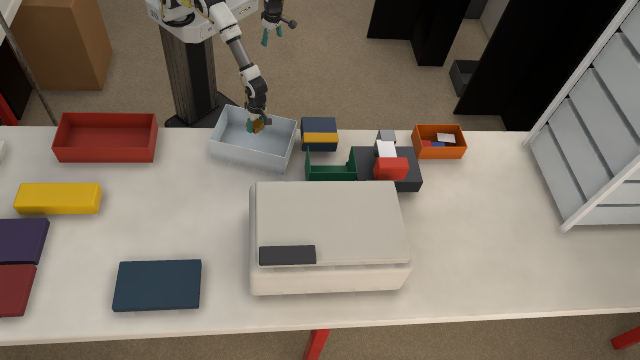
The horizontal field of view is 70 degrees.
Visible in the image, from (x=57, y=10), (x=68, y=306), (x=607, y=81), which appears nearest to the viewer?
(x=68, y=306)

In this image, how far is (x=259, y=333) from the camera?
2172 mm

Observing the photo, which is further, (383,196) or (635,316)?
(635,316)

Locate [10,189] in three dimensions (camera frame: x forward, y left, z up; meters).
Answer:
(1.636, 1.110, -0.034)

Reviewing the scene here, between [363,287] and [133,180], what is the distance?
94.0cm

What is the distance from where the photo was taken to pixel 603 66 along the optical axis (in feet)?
5.263

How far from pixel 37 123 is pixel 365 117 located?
6.661 ft

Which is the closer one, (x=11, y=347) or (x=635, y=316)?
(x=11, y=347)

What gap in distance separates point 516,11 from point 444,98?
2.811 feet

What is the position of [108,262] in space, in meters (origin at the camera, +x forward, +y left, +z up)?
(1.522, 0.705, -0.275)

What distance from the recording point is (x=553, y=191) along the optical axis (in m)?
1.874

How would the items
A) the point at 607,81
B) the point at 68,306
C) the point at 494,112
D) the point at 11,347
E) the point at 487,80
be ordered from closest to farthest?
the point at 68,306, the point at 607,81, the point at 11,347, the point at 487,80, the point at 494,112

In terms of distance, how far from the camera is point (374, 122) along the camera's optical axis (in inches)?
120.53

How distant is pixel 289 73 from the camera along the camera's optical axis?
127.65 inches

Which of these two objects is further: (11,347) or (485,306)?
(11,347)

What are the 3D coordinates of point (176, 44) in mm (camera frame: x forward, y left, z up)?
(2091, 658, 621)

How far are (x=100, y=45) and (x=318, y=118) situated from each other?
1.836 meters

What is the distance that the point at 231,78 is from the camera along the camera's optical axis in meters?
3.145

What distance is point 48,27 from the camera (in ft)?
8.287

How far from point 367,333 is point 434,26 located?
211.1 centimetres

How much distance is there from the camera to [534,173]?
1.972 m

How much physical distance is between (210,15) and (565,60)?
2034 mm

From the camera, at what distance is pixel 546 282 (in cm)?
167.1
